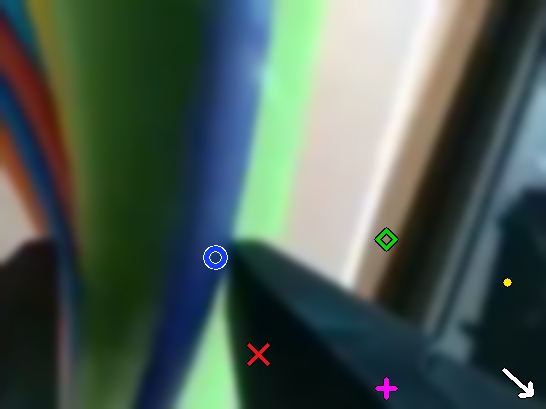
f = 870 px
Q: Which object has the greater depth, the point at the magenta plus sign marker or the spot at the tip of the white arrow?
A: the spot at the tip of the white arrow
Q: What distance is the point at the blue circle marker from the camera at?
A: 10.4 cm
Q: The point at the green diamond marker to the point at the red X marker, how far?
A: 20.3 cm
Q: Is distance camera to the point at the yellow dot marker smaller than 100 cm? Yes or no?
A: no
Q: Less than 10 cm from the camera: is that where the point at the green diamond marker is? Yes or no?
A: no
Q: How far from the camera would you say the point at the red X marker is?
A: 9.8 cm
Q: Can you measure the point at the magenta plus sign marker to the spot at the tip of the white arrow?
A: 228.7 cm
